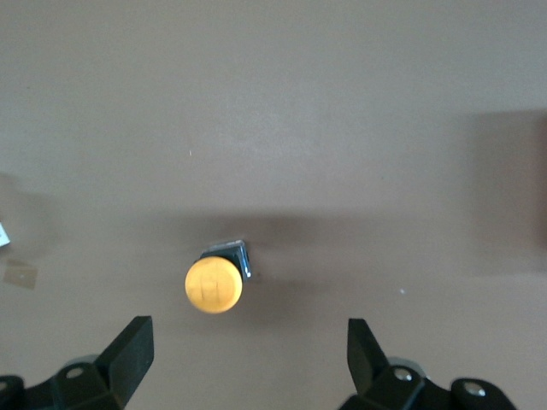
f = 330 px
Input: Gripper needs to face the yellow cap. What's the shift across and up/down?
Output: Left by 0.030 m, then up by 0.000 m.
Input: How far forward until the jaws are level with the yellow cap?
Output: 0.057 m.
